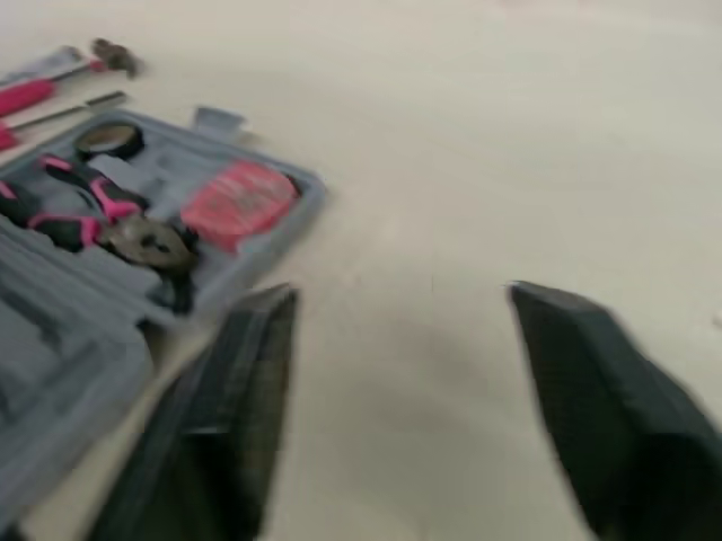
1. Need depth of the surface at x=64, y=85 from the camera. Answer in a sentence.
The estimated depth of the surface at x=64, y=85 from the camera is 0.431 m.
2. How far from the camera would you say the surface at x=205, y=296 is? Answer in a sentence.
The depth of the surface at x=205, y=296 is 0.210 m.
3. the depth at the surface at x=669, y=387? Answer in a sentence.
The surface at x=669, y=387 is at a depth of 0.063 m.
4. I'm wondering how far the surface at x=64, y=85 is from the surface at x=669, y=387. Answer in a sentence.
A straight line from the surface at x=669, y=387 to the surface at x=64, y=85 would be 0.539 m long.
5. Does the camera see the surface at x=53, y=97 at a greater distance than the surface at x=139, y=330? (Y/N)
Y.
